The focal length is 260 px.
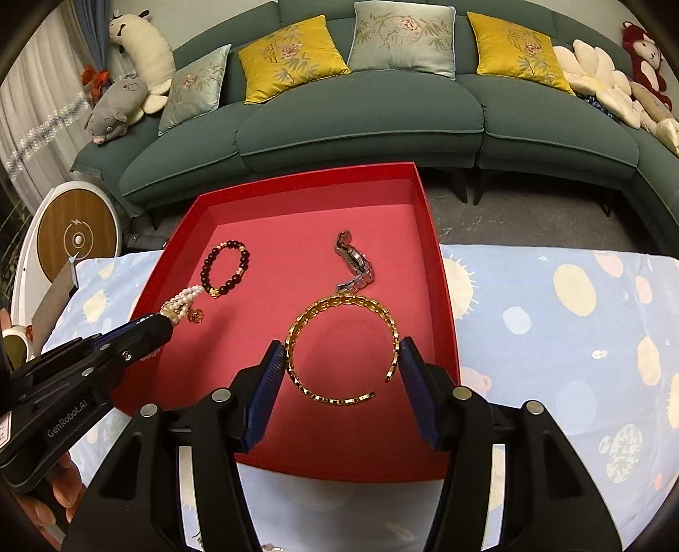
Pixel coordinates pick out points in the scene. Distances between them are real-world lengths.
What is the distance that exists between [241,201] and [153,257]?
157 mm

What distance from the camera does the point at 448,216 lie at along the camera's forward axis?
0.781m

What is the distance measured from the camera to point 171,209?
3.911 feet

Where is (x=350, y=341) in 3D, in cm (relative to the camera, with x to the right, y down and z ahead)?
(0.7, 4.6, 17.9)

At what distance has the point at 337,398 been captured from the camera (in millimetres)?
155

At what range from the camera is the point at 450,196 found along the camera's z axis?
835 millimetres

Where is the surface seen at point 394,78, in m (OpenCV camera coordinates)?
(0.170, -0.619, 0.639)

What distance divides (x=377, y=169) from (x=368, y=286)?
110 millimetres

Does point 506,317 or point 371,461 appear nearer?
point 371,461

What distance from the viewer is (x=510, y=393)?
0.131 metres

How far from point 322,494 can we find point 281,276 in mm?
177

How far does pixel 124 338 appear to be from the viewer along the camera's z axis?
10.3cm

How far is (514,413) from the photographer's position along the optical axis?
0.209 ft

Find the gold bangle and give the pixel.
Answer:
(342, 348)

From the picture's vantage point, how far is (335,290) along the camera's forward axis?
20.8 centimetres

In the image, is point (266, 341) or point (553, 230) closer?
point (266, 341)

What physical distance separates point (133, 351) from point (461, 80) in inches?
41.15

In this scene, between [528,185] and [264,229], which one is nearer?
[264,229]
